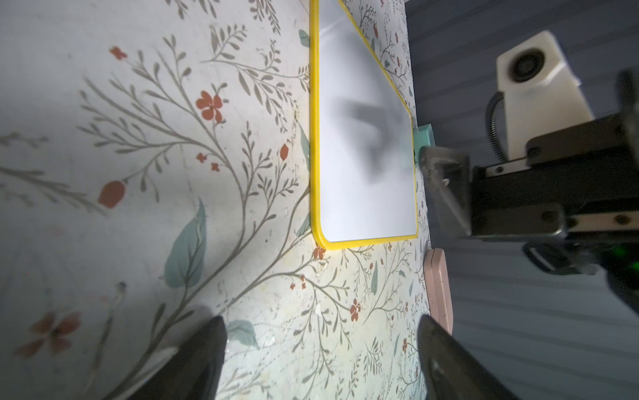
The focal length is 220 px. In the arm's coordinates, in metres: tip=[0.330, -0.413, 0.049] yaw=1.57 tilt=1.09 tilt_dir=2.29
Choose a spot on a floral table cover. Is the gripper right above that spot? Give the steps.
Floral table cover: pixel (154, 110)
Going straight down, the gripper lands at: (261, 311)
Error right in the picture ≈ -0.055 m
Error up in the picture ≈ 0.078 m
Picture right, in the arm's axes = (cos(yaw), sin(yaw)) = (cos(1.57), sin(1.57)) = (0.001, 1.000)
Picture up, in the arm's axes = (-sin(yaw), cos(yaw)) = (-1.000, 0.001)
Move = error right × picture right + error up × picture up = -0.055 × (0.001, 1.000) + 0.078 × (-1.000, 0.001) = (-0.078, -0.055) m
Goal = tip + move = (0.330, -0.413) + (-0.078, -0.055) = (0.252, -0.468) m
Length of the move = √((-0.078)² + (-0.055)²) = 0.095 m
Lined up (within 0.02 m)? 0.095 ≥ 0.02, so no
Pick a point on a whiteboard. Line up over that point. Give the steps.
Whiteboard: pixel (362, 161)
Going straight down, the gripper lands at: (261, 311)
Error right in the picture ≈ 0.125 m
Error up in the picture ≈ 0.106 m
Picture right, in the arm's axes = (cos(yaw), sin(yaw)) = (cos(1.57), sin(1.57)) = (0.001, 1.000)
Picture up, in the arm's axes = (-sin(yaw), cos(yaw)) = (-1.000, 0.001)
Move = error right × picture right + error up × picture up = 0.125 × (0.001, 1.000) + 0.106 × (-1.000, 0.001) = (-0.106, 0.125) m
Goal = tip + move = (0.330, -0.413) + (-0.106, 0.125) = (0.224, -0.288) m
Length of the move = √((-0.106)² + 0.125²) = 0.164 m
Lined up to begin with (within 0.02 m)? 0.164 ≥ 0.02, so no
